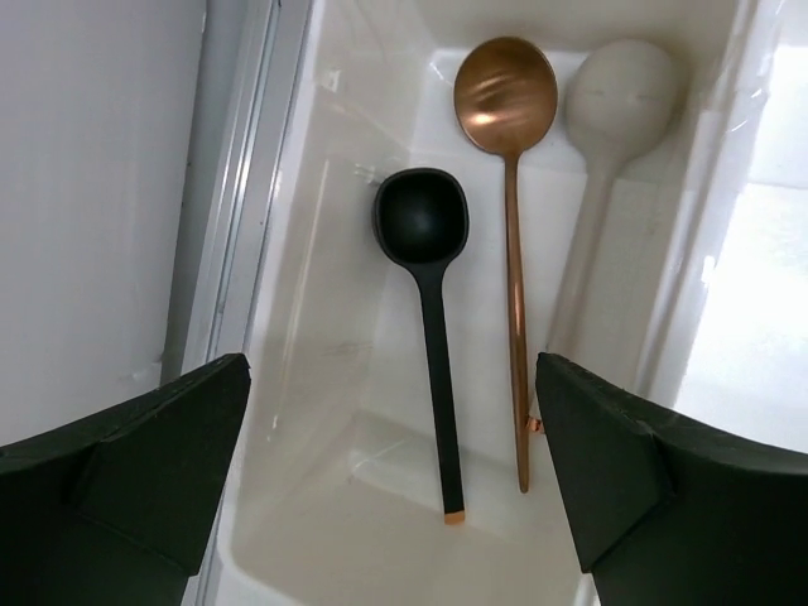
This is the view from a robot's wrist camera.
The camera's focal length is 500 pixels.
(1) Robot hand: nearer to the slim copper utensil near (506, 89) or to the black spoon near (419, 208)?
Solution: the black spoon
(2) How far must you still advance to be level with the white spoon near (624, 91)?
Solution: 11.5 centimeters
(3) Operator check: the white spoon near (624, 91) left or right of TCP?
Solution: right
